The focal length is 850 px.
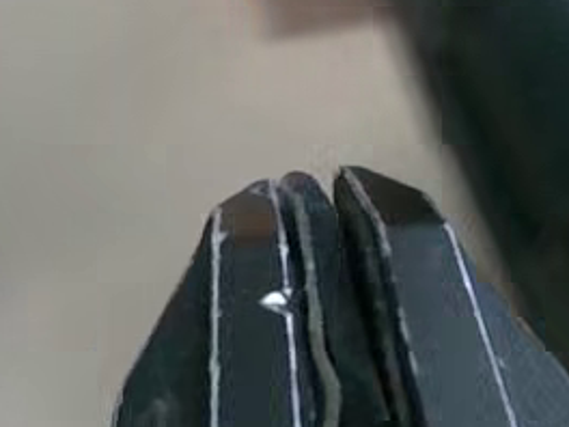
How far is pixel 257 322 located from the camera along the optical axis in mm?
66

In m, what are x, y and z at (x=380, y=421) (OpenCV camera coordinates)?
(0.007, 0.015, 0.064)

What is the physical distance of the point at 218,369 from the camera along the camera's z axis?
63 millimetres

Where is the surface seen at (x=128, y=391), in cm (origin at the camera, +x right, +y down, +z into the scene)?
(-1.2, 1.3, 6.4)

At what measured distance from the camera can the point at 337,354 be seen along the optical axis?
2.67 inches

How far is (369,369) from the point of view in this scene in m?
0.07

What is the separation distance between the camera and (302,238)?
3.00 inches

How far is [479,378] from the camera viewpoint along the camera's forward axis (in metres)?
0.06

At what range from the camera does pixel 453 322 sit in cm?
6.8

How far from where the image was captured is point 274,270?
0.07 m

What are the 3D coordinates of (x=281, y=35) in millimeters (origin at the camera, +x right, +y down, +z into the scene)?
(-1, -36, 168)

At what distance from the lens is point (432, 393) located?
0.204 ft
